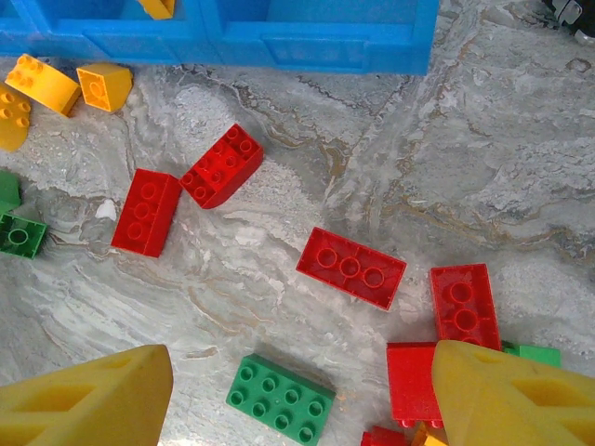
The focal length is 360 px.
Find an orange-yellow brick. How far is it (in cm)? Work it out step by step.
Location: (33, 78)
Endpoints: (35, 99), (52, 68)
Size in the image = √((52 − 35)² + (99 − 68)²) = 35 px
Physical size ≈ 3.0 cm
Distance = focal length × physical size ÷ size in the image = 360 × 3.0 ÷ 35 = 30.9 cm
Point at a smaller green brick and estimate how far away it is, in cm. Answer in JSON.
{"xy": [544, 355], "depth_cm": 19.0}
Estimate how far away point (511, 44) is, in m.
0.263
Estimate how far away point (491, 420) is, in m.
0.067
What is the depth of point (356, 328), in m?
0.244
